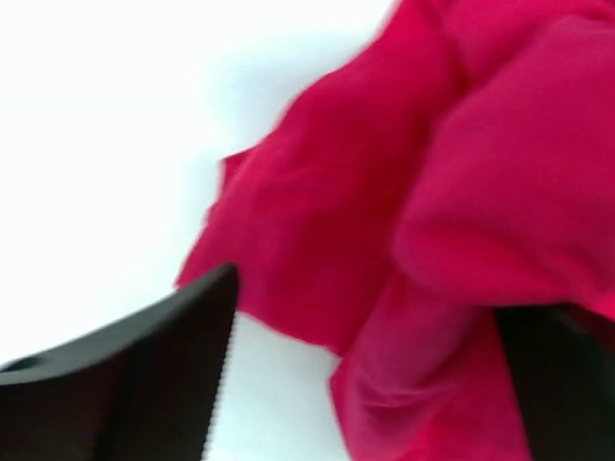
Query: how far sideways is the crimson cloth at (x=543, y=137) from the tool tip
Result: 4.1 cm to the right or so.
